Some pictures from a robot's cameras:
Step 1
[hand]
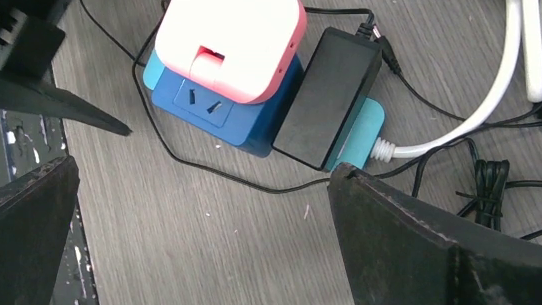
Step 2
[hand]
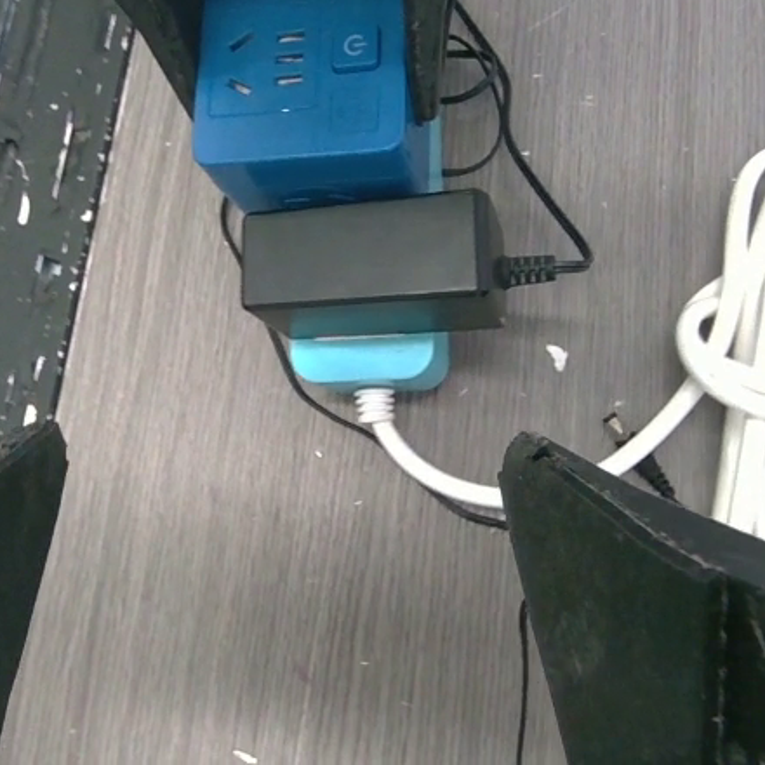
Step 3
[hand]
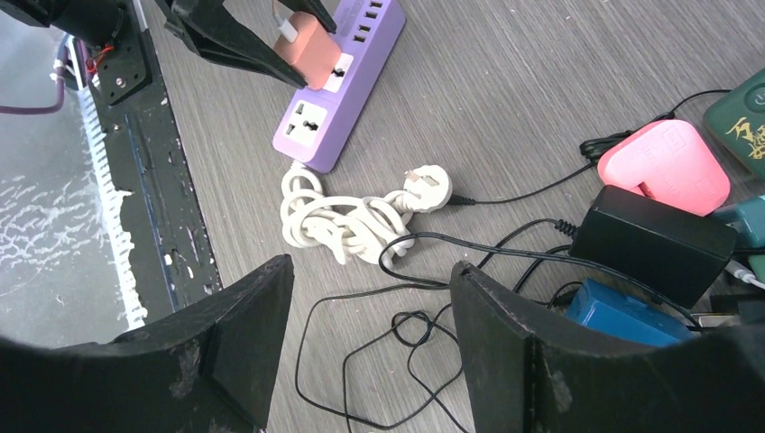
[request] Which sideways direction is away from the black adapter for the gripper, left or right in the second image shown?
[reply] left
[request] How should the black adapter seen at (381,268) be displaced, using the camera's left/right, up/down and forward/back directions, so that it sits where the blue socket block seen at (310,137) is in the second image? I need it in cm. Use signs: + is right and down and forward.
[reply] [-1.9, -3.4, -0.7]
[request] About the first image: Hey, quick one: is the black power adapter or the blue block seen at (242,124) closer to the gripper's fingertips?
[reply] blue block
